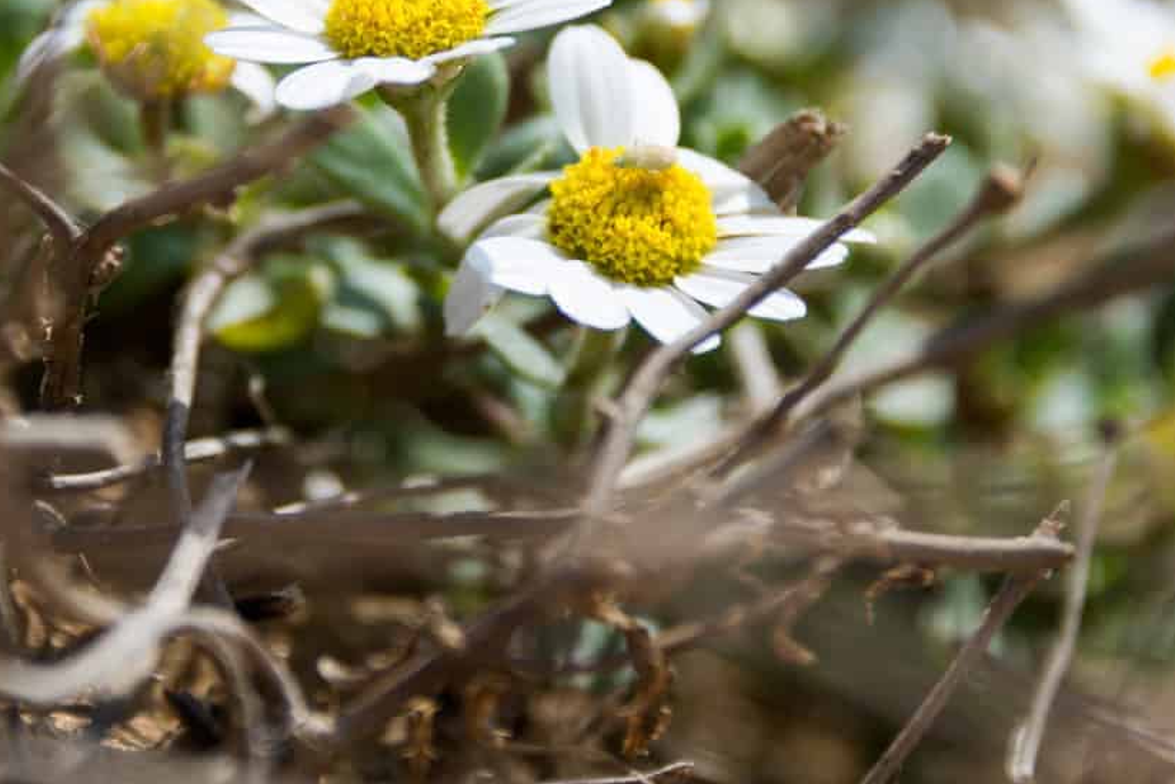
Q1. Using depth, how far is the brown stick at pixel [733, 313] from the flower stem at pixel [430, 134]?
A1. About 2.9 centimetres

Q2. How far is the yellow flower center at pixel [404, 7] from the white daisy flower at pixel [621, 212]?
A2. About 2.0 centimetres

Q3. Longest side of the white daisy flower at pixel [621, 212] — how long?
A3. About 2.7 centimetres

